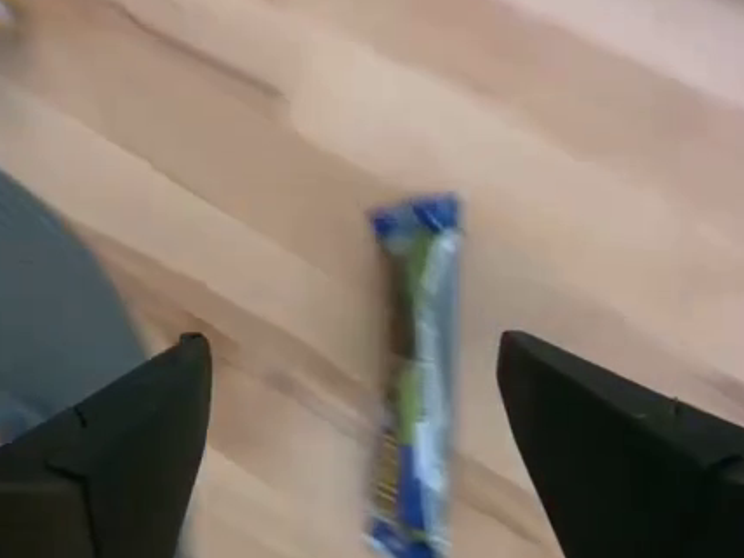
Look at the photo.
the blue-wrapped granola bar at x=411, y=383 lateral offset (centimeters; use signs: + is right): 2.2
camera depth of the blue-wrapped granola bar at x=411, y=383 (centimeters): 19.4
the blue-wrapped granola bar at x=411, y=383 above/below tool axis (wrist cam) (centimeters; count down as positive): 5.1
